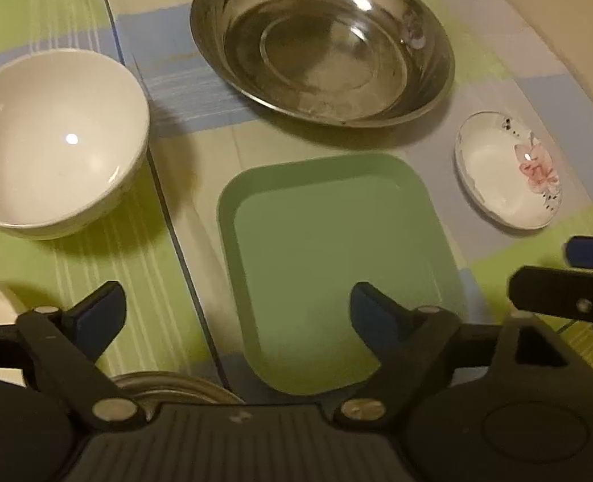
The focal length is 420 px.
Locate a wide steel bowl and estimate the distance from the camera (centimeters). x=321, y=37, 33.1 centimeters
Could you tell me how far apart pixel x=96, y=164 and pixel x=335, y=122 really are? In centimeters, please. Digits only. 15.6
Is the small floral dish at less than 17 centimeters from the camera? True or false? false
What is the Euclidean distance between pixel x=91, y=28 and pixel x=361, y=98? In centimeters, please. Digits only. 23.8
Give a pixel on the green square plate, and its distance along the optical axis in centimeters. x=336, y=268, 25.7 centimeters
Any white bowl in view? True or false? true
